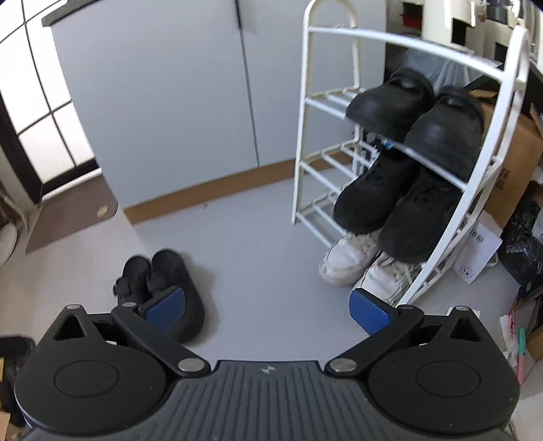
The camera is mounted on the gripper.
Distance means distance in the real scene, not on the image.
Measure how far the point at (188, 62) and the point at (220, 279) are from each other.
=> roughly 58.1 centimeters
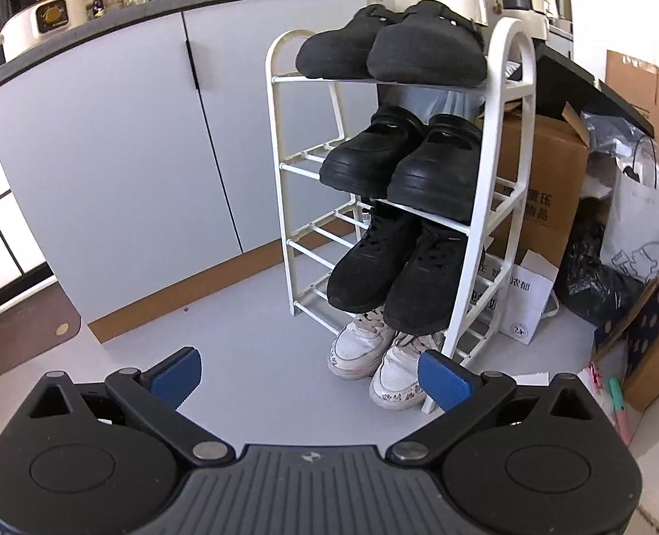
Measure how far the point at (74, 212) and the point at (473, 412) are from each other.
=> roughly 82.1 centimeters
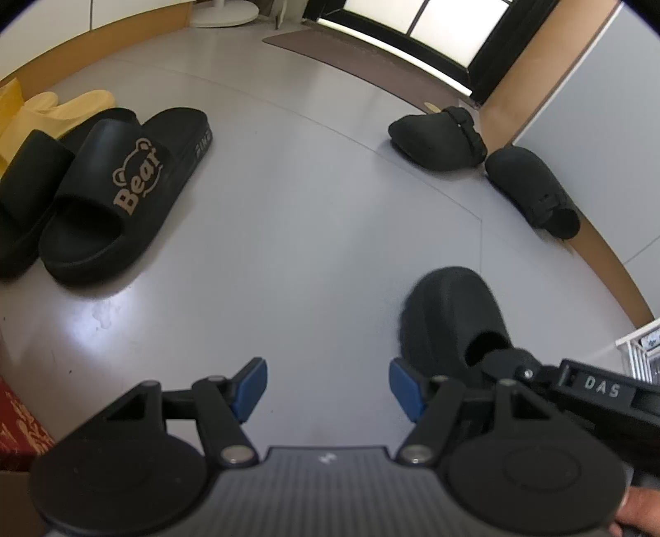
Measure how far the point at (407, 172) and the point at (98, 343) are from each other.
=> roughly 47.2 centimeters
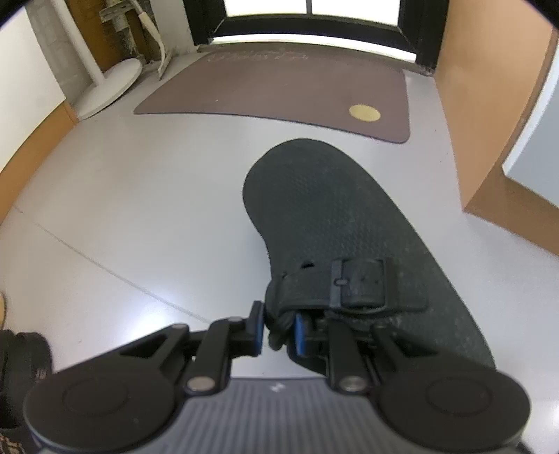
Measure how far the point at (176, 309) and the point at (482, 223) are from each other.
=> roughly 38.5 centimeters
